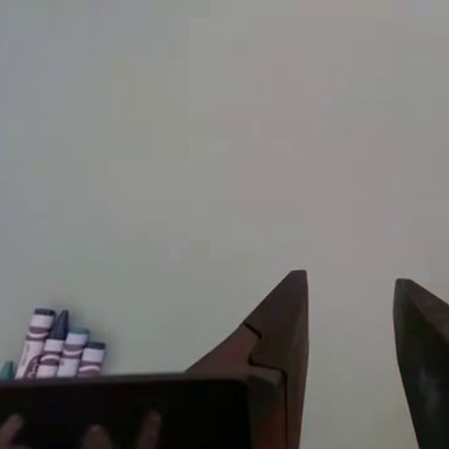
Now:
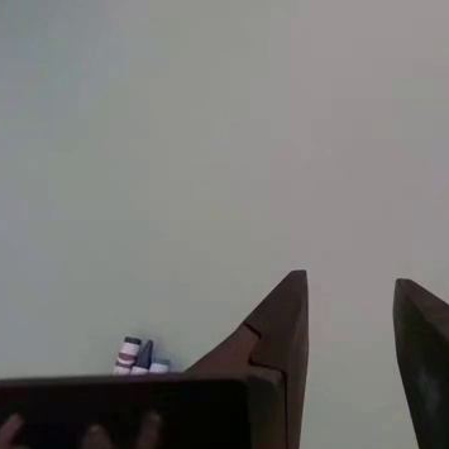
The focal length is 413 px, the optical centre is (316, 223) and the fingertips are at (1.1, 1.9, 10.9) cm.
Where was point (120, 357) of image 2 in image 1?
[31, 330]
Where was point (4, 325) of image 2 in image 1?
out of view
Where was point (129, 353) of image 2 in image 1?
[41, 326]
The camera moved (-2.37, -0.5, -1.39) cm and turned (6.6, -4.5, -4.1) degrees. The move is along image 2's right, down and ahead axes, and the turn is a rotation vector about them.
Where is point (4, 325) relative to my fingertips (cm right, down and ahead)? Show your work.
Same point in image 1: out of view, so can't triangulate
Depth by eye ≈ 20.1 cm
Right of the camera ≈ -15.5 cm
Down from the camera ≈ 5.0 cm
Offset = (right, down, depth) - fingertips = (-15.5, 5.0, 20.1) - (1.1, 1.9, 10.9) = (-16.6, 3.1, 9.2) cm
Between the fingers? no
